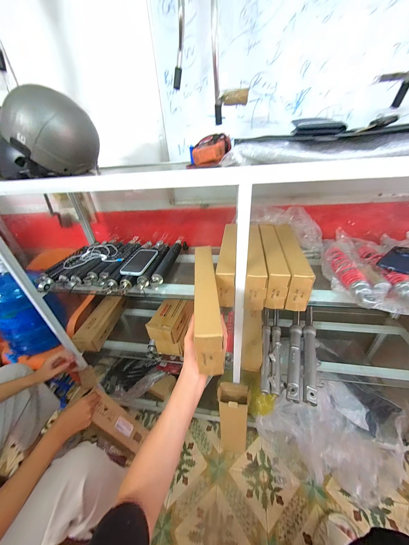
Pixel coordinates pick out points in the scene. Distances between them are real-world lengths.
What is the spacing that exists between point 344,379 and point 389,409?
0.167 meters

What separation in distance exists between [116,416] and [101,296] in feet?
1.864

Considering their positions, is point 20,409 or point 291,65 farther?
point 20,409

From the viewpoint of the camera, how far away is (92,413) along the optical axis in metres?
0.621

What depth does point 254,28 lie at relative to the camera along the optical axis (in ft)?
1.886

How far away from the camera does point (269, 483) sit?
2.692ft

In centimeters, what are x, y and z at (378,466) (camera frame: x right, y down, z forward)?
(67.0, 74.9, 74.8)

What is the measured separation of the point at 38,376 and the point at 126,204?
0.846 meters

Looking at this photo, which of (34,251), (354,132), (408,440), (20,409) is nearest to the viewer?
(354,132)

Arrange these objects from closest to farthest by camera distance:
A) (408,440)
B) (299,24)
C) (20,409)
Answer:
(299,24), (20,409), (408,440)

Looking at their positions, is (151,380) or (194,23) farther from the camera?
(151,380)

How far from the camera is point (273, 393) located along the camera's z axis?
0.666 meters

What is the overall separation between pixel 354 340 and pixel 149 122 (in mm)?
1392

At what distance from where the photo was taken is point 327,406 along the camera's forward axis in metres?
0.848

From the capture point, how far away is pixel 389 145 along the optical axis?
1.202ft

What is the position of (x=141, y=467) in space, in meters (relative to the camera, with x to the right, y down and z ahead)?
(-0.113, 0.352, 0.350)

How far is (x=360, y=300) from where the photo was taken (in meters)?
0.507

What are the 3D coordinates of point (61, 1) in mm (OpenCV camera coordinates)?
(-442, -834, 597)

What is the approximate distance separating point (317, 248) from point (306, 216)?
0.131m

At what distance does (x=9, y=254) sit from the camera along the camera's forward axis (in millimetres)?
612

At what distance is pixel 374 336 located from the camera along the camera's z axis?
1004 mm

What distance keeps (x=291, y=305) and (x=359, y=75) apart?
0.740 m

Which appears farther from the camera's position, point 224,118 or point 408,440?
point 408,440
